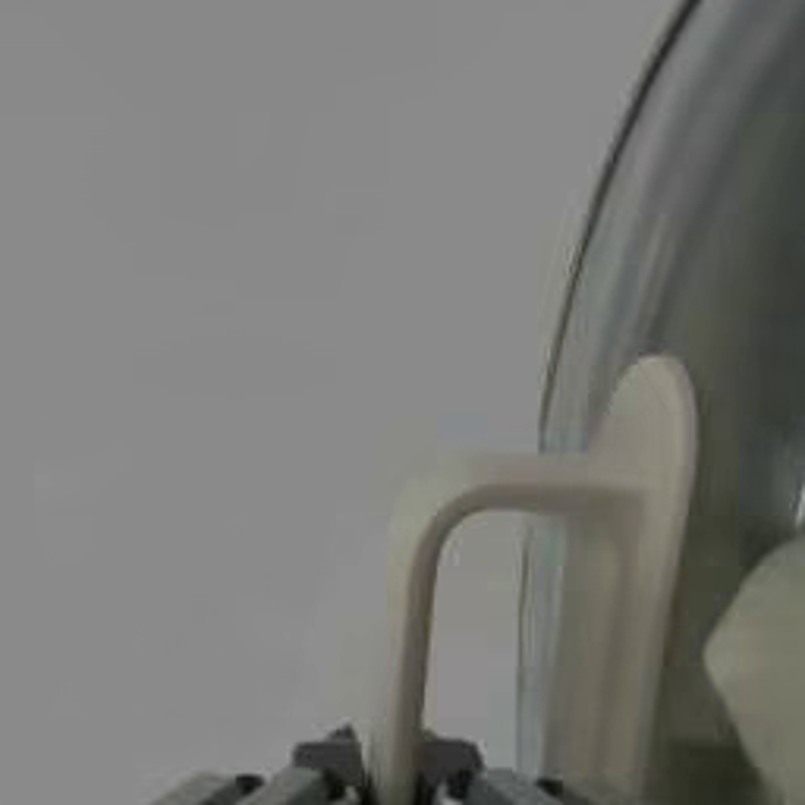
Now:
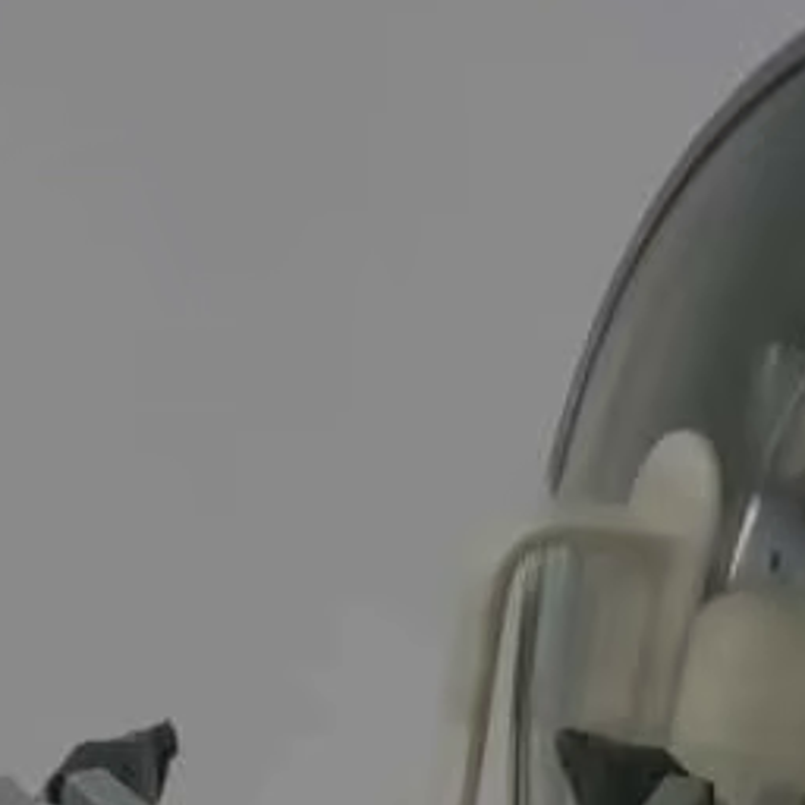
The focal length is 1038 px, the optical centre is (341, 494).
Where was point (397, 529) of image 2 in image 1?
[421, 467]
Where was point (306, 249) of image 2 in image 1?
[305, 162]
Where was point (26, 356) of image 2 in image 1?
[5, 299]
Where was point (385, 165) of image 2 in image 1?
[388, 60]
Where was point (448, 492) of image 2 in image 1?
[475, 423]
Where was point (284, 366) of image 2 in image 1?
[287, 294]
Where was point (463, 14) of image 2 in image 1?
out of view
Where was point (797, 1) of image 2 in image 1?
out of view
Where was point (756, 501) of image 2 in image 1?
out of view
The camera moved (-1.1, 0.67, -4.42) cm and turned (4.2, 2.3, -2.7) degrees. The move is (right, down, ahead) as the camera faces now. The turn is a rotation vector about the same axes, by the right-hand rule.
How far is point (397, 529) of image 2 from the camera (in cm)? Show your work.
Same point in image 1: (421, 467)
Lens distortion: small
Without the rotation = (421, 467) rotated by (-4.2, -2.3, 2.7) degrees = (379, 546)
Parallax in x = 379 - 397 = -18 px
Pixels from centre = 379 - 341 = 38 px
Depth = (focal length * move right - pixels from centre * move ahead) / parallax = (1038 * (-1.1) - 38 * (-4.42)) / (-18) = (-1141.8 - (-167.96)) / (-18) = -973.84 / (-18) = 54.1 cm
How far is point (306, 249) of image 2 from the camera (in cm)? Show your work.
Same point in image 1: (305, 162)
Lens distortion: small
Without the rotation = (305, 162) rotated by (-4.2, -2.3, 2.7) degrees = (278, 241)
Parallax in x = 278 - 306 = -28 px
Pixels from centre = 278 - 341 = -63 px
Depth = (focal length * move right - pixels from centre * move ahead) / parallax = (1038 * (-1.1) - (-63) * (-4.42)) / (-28) = (-1141.8 - 278.46) / (-28) = -1420.26 / (-28) = 50.7 cm
